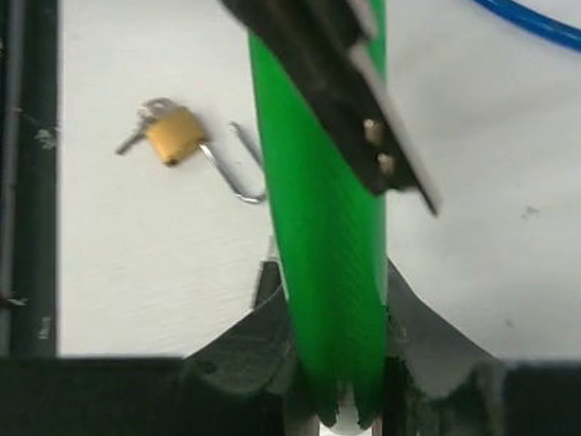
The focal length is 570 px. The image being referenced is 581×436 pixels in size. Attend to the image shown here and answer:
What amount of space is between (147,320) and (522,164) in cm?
22.1

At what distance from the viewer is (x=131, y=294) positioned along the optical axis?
0.327 meters

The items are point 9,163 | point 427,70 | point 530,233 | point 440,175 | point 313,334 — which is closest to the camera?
point 313,334

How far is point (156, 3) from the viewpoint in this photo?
15.68 inches

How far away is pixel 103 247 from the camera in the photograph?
341mm

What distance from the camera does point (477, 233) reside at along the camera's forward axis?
0.958ft

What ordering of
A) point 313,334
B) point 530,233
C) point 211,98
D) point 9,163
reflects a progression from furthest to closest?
point 9,163 > point 211,98 > point 530,233 > point 313,334

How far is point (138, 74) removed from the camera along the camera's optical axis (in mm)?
380

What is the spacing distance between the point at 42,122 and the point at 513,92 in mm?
303

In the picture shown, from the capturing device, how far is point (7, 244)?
0.367m

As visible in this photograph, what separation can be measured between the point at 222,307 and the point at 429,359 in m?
0.241

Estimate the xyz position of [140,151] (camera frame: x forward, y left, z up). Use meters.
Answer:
(0.358, 0.091, 0.041)

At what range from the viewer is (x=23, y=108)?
0.401m

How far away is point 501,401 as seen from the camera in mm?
33

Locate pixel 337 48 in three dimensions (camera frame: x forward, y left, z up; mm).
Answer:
(45, -4, 14)

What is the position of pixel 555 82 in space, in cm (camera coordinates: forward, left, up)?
(31.0, -15.2, 7.8)

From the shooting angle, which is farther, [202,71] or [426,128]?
[202,71]

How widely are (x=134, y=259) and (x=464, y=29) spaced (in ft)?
0.782

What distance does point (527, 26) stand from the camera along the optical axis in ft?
1.052

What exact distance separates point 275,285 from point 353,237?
0.233 m

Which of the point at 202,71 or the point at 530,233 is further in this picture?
the point at 202,71

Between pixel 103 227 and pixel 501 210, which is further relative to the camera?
pixel 103 227

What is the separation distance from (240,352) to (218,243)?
24.3 centimetres
